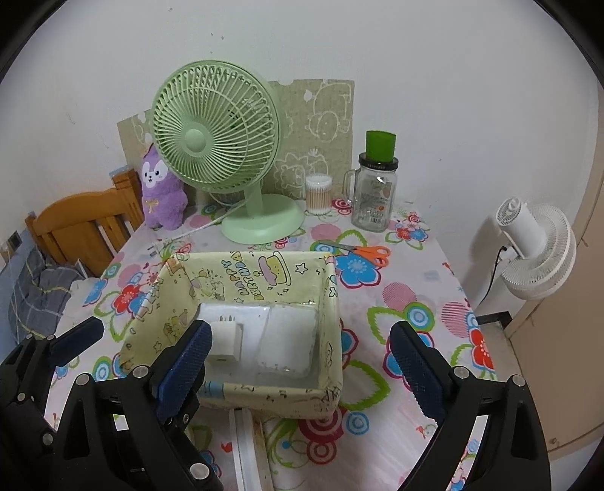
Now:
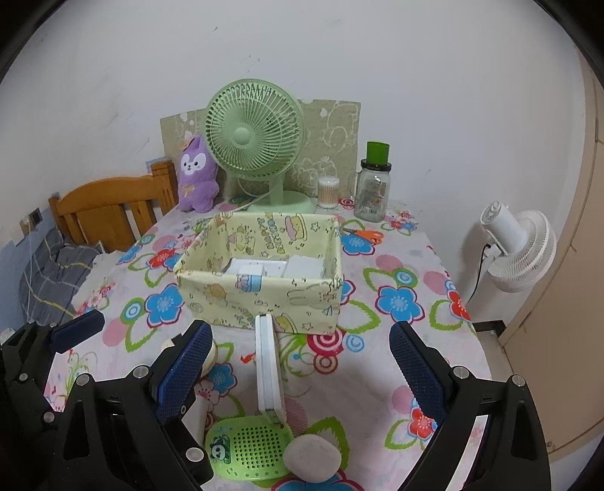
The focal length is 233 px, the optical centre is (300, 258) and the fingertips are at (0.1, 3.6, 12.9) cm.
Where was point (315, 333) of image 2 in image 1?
[308, 418]
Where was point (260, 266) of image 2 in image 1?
[233, 322]
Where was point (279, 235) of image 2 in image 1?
[253, 280]
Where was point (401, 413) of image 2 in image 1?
out of view
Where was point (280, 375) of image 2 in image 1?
[266, 469]
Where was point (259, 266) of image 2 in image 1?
[232, 324]
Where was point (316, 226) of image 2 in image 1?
[302, 268]
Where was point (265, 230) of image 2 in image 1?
[234, 274]
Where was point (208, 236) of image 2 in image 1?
[161, 294]
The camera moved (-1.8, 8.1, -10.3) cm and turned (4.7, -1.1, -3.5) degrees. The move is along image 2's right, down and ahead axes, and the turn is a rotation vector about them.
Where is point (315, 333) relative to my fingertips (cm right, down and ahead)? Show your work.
Match in image 1: (308, 418)
Lens distortion: too large to triangulate
Depth by eye ≈ 28.3 cm
Right of the camera ≈ 1.9 cm
Down from the camera ≈ 9.4 cm
From the fingertips = (right, down, depth) - fingertips = (1.9, 9.4, 28.3) - (0.1, 3.6, 12.9) = (1.8, 5.8, 15.4) cm
Between the fingers? no
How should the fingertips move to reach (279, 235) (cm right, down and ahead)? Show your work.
Match in image 1: (253, 280)
Lens distortion: small
Without the rotation = (253, 280) rotated by (-4.7, 1.1, 3.5) degrees = (255, 297)
Shift in y = 297 - 235 = 62 px
Pixels from centre = 297 - 258 = 39 px
Depth = (focal length · move down - pixels from centre · move ahead) / shift = (233 · 8.1 - 39 · (-10.3)) / 62 = (1887.3 - (-401.7)) / 62 = 2289 / 62 = 36.9 cm
Right of the camera = (x - centre x) · depth / focal length = (279 - 300) · 36.9 / 233 = -3.3 cm
Down from the camera = (y - centre y) · depth / focal length = (235 - 258) · 36.9 / 233 = -3.6 cm
From the fingertips = (right, down, depth) - fingertips = (-3.3, -3.6, 36.9) - (0.1, 3.6, 12.9) = (-3.4, -7.2, 24.0) cm
Between the fingers? no
